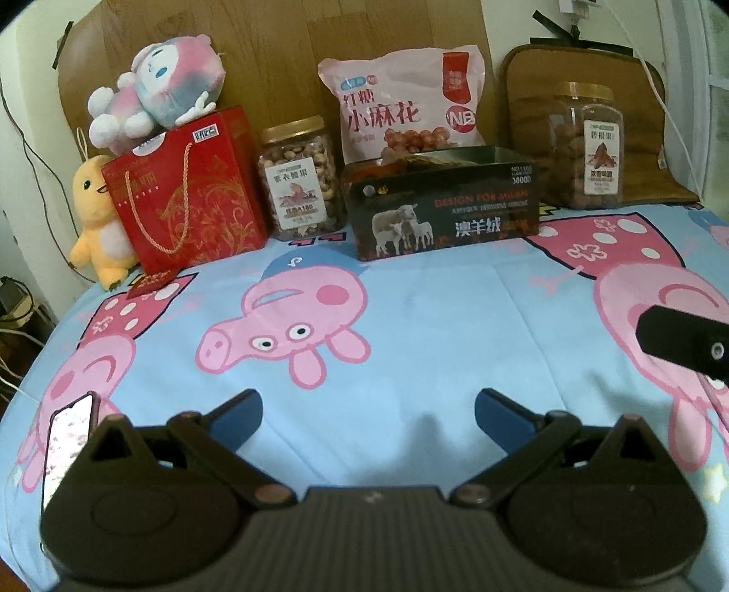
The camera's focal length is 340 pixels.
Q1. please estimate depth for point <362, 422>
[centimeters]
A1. About 19.1 cm

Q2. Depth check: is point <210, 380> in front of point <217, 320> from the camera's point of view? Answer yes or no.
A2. Yes

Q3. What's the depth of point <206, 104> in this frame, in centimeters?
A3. About 33.9 cm

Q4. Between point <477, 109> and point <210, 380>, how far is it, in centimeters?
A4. About 49.1 cm

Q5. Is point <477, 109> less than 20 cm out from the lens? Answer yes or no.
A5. No

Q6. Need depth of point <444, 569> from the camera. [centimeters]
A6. About 4.0 cm

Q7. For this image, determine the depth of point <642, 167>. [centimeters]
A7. About 43.6 cm

